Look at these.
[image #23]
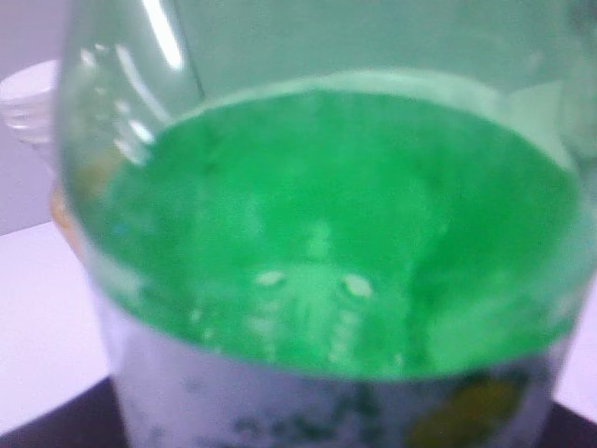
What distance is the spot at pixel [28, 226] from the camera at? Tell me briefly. Approximately 37.9 centimeters.
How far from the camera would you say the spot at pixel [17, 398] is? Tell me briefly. The spot at pixel [17, 398] sits about 23.9 centimeters away.
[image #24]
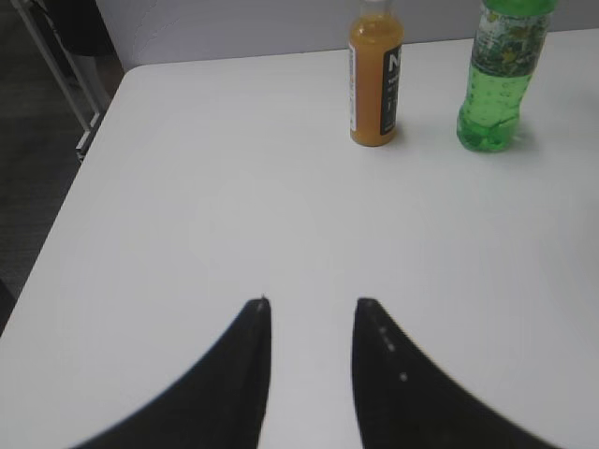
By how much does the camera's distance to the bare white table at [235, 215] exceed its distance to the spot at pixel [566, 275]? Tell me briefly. My estimate is 6.2 centimeters.
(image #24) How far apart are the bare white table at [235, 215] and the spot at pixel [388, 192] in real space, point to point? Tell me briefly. Looks like 15.1 centimeters.
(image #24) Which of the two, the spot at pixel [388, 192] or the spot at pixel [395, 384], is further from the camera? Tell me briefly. Farther: the spot at pixel [388, 192]
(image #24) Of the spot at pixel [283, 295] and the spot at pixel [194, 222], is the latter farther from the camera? Yes.
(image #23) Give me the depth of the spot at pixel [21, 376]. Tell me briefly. 24.9 centimeters.
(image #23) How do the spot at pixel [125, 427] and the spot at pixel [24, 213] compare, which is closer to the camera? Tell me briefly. That's the spot at pixel [125, 427].
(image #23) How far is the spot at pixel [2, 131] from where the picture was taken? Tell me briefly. 34.3 centimeters, roughly.
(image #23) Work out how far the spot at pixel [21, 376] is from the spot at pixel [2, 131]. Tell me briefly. About 19.0 centimeters.
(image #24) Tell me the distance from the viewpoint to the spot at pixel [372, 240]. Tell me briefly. The spot at pixel [372, 240] sits about 41.0 centimeters away.
